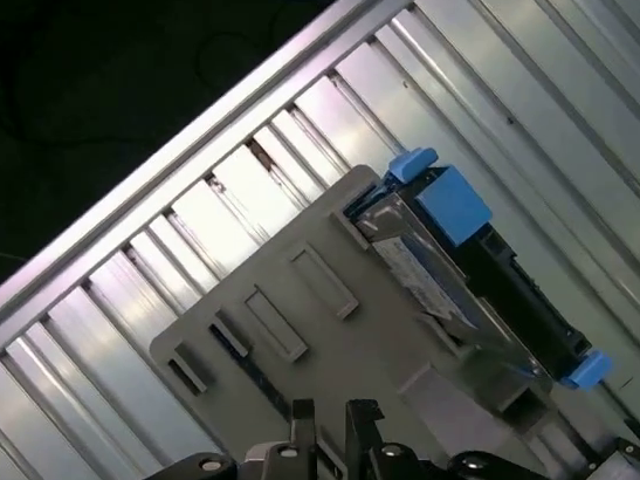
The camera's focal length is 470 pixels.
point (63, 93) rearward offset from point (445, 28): 32 inches
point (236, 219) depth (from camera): 13 inches
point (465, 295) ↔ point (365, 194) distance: 5 inches
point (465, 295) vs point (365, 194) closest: point (465, 295)
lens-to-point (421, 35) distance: 14 inches
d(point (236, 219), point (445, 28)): 8 inches
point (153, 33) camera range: 46 inches
